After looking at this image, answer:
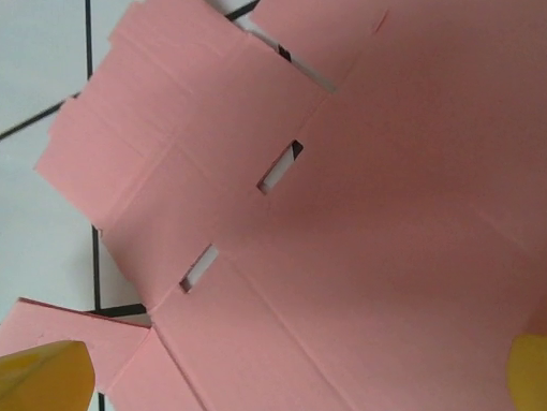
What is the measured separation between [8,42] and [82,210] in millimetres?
126

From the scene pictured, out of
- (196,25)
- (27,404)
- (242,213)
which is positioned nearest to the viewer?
(27,404)

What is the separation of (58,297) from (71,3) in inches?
5.62

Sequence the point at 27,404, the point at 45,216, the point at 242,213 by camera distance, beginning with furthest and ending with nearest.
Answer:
the point at 45,216
the point at 242,213
the point at 27,404

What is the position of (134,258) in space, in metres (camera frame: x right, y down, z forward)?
(-0.054, 0.020, 0.167)

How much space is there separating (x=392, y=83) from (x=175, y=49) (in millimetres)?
92

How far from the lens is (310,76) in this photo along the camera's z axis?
135mm

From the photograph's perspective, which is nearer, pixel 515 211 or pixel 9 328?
pixel 515 211

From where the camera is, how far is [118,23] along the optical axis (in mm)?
190

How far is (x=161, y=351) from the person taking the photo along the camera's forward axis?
0.503 feet

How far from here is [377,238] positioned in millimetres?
117

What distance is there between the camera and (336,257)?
0.12 meters

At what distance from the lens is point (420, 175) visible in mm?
113

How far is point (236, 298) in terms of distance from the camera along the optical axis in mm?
139

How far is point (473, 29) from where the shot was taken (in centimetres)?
11.0

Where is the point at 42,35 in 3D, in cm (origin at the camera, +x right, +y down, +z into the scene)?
(-12.0, -8.8, 22.2)

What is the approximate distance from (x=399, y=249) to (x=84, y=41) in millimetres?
177

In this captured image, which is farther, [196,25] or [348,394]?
[196,25]

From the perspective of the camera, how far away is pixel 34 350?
0.09 m

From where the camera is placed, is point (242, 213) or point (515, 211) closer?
point (515, 211)

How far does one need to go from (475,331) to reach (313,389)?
48 mm

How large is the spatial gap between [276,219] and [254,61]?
0.06 metres

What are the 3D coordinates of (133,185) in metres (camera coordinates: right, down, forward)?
(-0.056, -0.008, 0.172)
